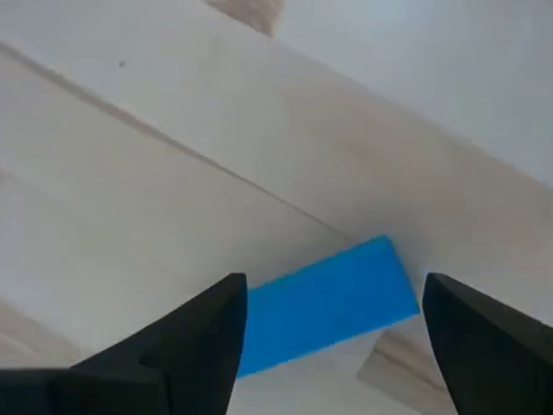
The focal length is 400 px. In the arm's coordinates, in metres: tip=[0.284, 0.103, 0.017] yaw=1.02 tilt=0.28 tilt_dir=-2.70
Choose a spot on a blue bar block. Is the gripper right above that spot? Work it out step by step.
Blue bar block: pixel (320, 306)
Going straight down, the gripper lands at: (347, 270)
Gap right in the picture ≈ -0.008 m
Gap up in the picture ≈ -0.012 m
Picture right, in the arm's axes = (cos(yaw), sin(yaw)) = (cos(1.02), sin(1.02)) = (0.523, 0.852)
Picture up, in the arm's axes = (-sin(yaw), cos(yaw)) = (-0.852, 0.523)
Move = gap right · picture right + gap up · picture up = -0.008 · (0.523, 0.852) + (-0.012) · (-0.852, 0.523) = (0.006, -0.013) m
Goal = tip + move = (0.284, 0.103) + (0.006, -0.013) = (0.290, 0.090) m
Distance to move = √(0.006² + (-0.013)²) = 0.014 m
Lined up (within 0.02 m)? 0.014 < 0.02, so yes
